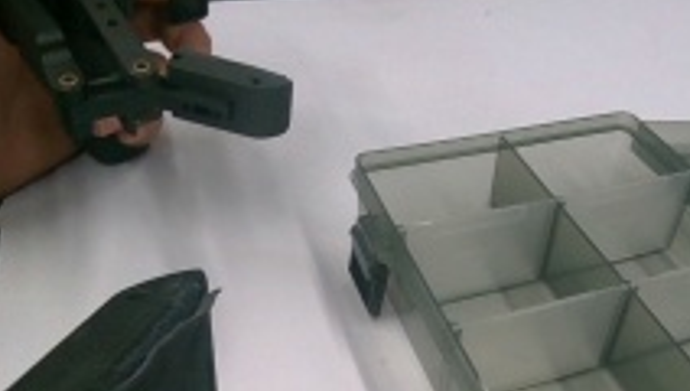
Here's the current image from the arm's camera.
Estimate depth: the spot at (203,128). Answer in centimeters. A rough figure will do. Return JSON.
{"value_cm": 38}

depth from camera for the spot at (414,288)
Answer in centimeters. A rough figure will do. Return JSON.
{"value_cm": 23}

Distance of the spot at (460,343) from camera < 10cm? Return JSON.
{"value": false}

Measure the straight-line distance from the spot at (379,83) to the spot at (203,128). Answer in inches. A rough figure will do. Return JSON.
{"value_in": 4}

